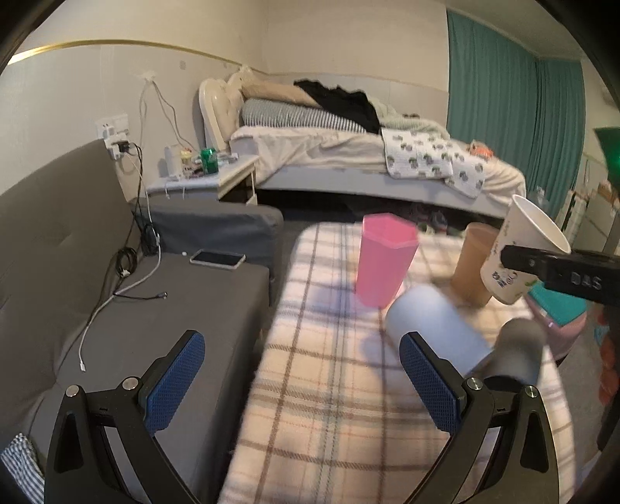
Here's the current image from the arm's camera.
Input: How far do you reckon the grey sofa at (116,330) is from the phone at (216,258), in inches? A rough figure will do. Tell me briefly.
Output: 14 inches or so.
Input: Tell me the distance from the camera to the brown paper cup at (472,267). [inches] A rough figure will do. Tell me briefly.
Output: 10 inches, roughly.
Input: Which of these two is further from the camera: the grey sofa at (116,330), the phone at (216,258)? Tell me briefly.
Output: Looks like the phone.
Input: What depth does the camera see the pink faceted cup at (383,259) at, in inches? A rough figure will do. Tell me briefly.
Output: It's about 9 inches away.
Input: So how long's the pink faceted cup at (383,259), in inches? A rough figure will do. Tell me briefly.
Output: Maybe 4 inches.
